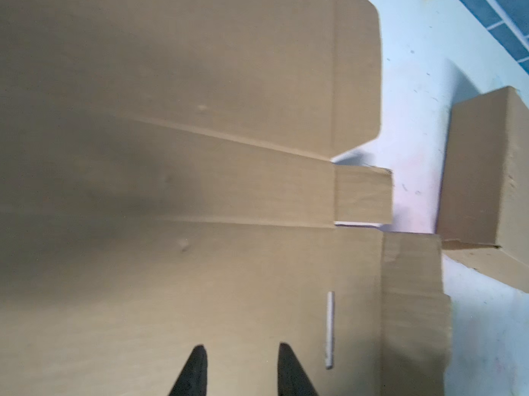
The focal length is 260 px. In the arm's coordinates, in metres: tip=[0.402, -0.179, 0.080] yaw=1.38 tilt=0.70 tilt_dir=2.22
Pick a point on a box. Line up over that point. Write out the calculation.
Box: pixel (512, 197)
Spot straight below the gripper: (180, 303)
Gap right in the image ~ 0.329 m
Gap up in the image ~ 0.067 m
Image right, in the arm's axes = (cos(yaw), sin(yaw)) = (cos(1.38), sin(1.38)) = (0.190, 0.982)
Image up, in the arm's axes = (-sin(yaw), cos(yaw)) = (-0.982, 0.190)
Move = gap right * image right + gap up * image up = 0.329 * (0.190, 0.982) + 0.067 * (-0.982, 0.190) = (-0.003, 0.336) m
Goal = tip + move = (0.402, -0.179) + (-0.003, 0.336) = (0.399, 0.157) m
Distance to move = sqrt((-0.003)**2 + 0.336**2) = 0.336 m
Lined up before the move (within 0.02 m)? 0.336 >= 0.02, so no
